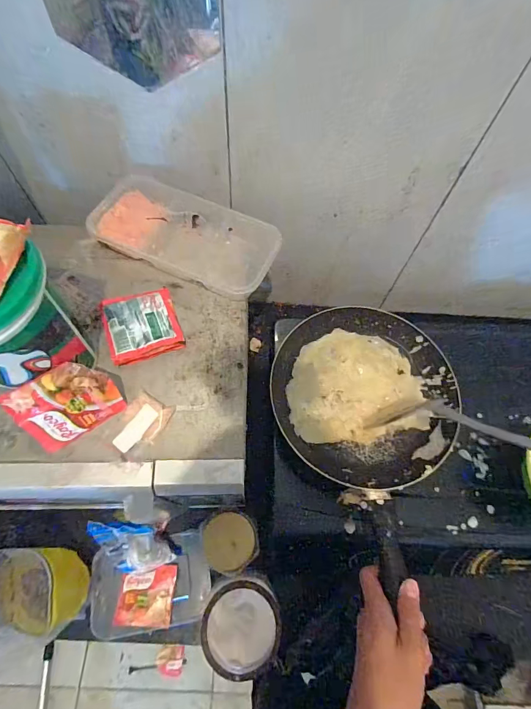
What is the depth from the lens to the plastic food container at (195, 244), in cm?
45.1
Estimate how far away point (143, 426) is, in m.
0.365
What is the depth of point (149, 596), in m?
0.531
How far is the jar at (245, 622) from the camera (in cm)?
43.9
